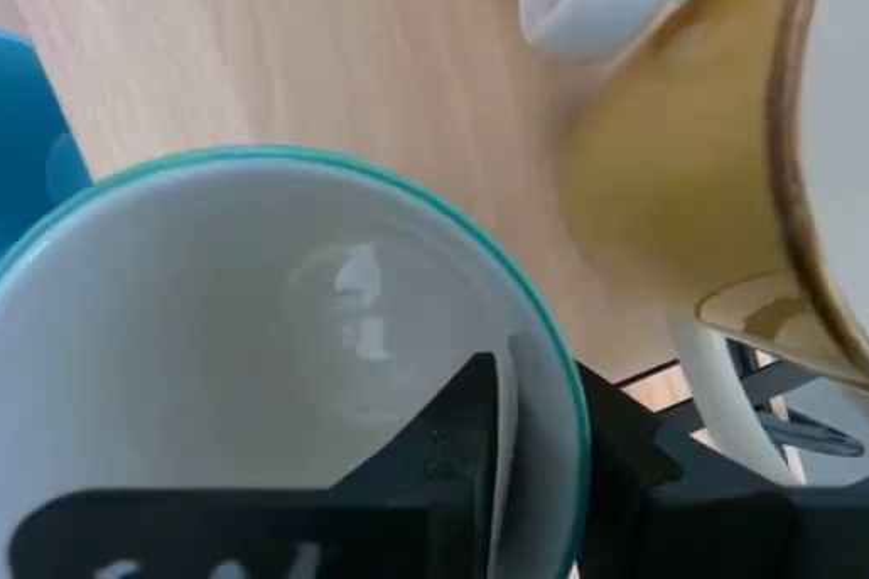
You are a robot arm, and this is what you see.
To set a cup at the far left of the pair in the image, next to which object should it go, the handle seen at (x=588, y=10) or the blue mug seen at (x=10, y=164)?
The blue mug.
Which side of the blue mug seen at (x=10, y=164) do I nudge, left or right, so it ends up closer to the middle of the image?
Left.
With equal real widths, which would appear wider in the image: the handle seen at (x=588, y=10) or the blue mug seen at (x=10, y=164)?
The handle.
